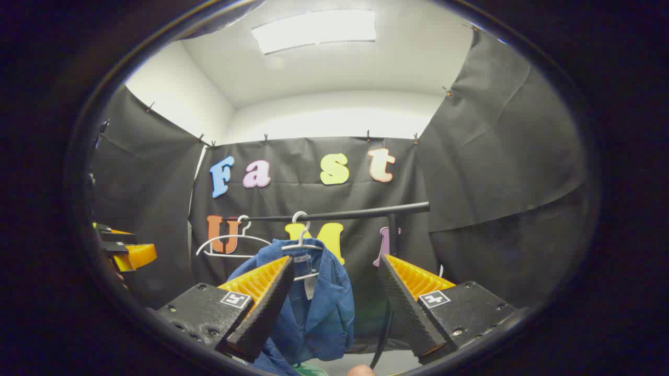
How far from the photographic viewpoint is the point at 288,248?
0.366 meters

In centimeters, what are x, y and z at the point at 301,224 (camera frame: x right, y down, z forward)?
(-21.1, 23.1, 100.1)

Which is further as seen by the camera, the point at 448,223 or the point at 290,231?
the point at 290,231

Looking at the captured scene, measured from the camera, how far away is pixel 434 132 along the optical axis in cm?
86.4

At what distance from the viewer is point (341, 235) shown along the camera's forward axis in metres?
0.981

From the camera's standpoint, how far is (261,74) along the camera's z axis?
146.6 centimetres

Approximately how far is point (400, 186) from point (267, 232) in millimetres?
937

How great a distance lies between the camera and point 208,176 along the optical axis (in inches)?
34.09

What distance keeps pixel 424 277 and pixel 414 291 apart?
1.5 cm

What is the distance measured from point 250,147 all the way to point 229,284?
123.9 cm

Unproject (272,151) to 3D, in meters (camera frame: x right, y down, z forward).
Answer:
(-0.474, -0.350, 1.146)

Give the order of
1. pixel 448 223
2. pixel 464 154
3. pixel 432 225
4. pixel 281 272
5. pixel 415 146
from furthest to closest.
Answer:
1. pixel 415 146
2. pixel 432 225
3. pixel 448 223
4. pixel 464 154
5. pixel 281 272

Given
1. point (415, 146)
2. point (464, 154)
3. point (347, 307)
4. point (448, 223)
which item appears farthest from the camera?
point (415, 146)

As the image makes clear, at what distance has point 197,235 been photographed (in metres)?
0.734

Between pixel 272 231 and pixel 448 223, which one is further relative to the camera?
pixel 272 231

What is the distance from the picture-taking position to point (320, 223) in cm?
101.1

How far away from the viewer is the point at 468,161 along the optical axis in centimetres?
57.2

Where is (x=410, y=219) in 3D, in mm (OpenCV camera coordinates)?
(497, 206, 1009)

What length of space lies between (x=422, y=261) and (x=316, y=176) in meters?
0.959

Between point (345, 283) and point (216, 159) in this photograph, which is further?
point (216, 159)

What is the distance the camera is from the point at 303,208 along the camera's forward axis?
104.2 cm

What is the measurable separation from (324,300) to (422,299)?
430 millimetres

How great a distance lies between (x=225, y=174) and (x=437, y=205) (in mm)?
1394
